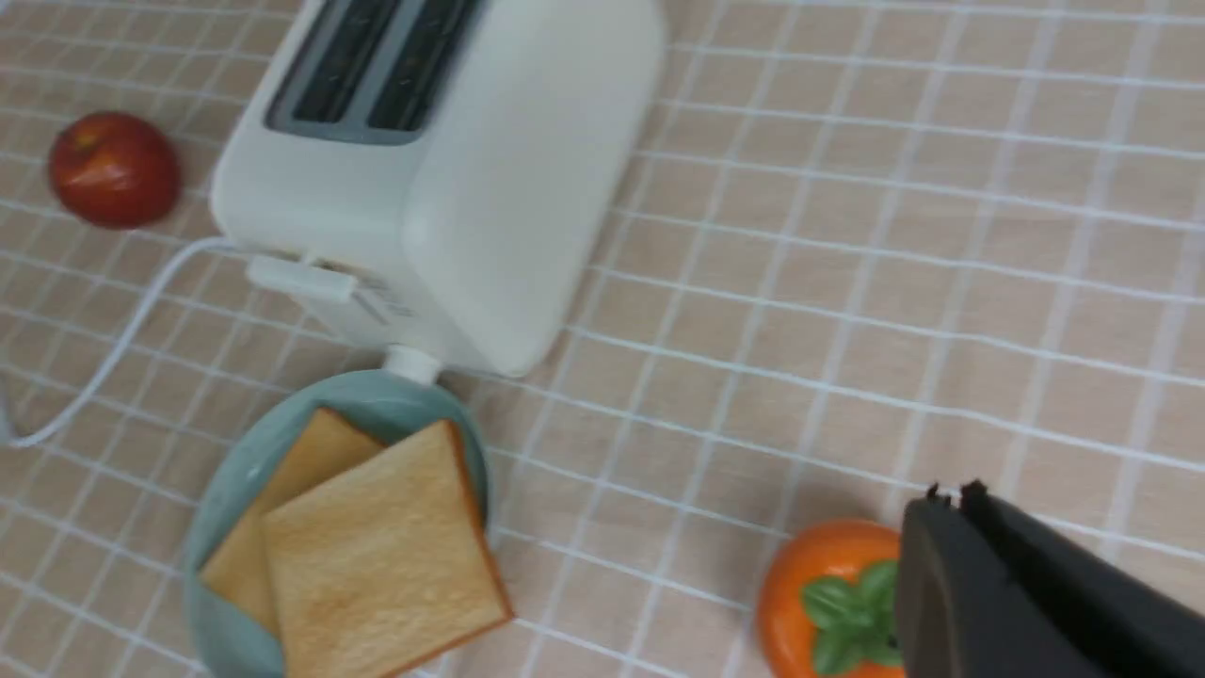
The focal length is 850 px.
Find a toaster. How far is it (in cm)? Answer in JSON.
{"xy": [433, 139], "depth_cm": 34.8}
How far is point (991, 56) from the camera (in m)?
0.468
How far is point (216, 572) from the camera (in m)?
0.475
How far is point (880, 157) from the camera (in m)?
0.471
